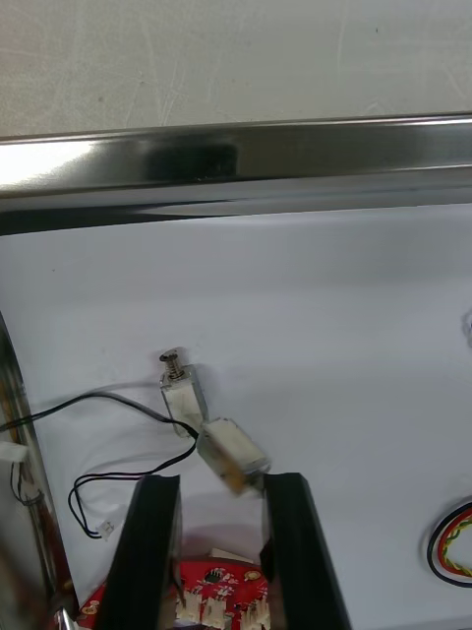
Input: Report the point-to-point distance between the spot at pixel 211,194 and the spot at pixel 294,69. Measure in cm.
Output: I'd say 5 cm.
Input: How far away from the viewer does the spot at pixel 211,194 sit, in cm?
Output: Estimated at 9 cm.
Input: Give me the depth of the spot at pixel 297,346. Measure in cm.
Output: 13 cm from the camera.
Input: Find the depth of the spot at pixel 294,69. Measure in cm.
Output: The spot at pixel 294,69 sits about 11 cm away.
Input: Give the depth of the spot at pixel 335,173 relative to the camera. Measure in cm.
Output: Somewhere near 9 cm.
